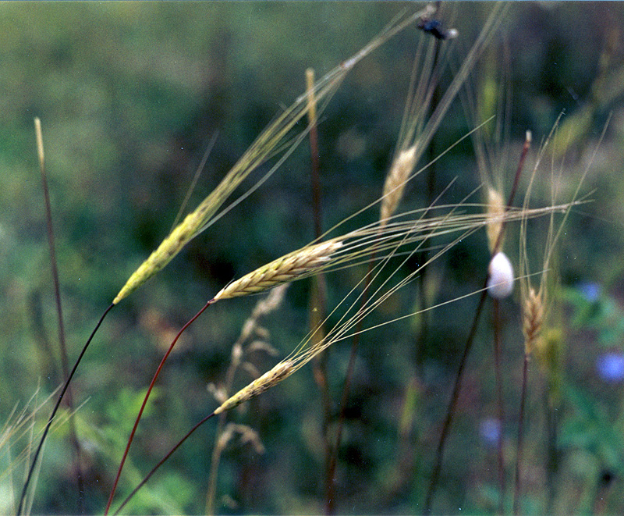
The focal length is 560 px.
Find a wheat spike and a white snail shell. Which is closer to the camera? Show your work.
Wheat spike: pixel (281, 270), depth ≈ 19.0 cm
White snail shell: pixel (500, 276), depth ≈ 25.1 cm
Compare the depths: 19.0 < 25.1
Answer: wheat spike
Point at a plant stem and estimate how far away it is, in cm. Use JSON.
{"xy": [468, 344], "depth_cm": 25.8}
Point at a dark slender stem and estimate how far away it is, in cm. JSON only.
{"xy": [59, 311], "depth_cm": 23.8}
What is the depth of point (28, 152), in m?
0.36
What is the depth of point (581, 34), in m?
0.37
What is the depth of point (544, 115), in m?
0.36
